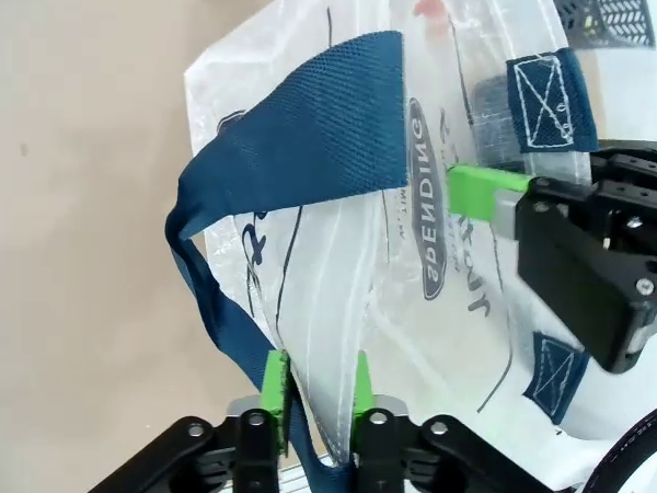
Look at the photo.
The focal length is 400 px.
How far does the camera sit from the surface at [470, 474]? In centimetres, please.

7.9

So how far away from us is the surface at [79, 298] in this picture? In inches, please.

12.3

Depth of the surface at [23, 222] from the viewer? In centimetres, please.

28.3

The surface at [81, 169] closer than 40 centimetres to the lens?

Yep

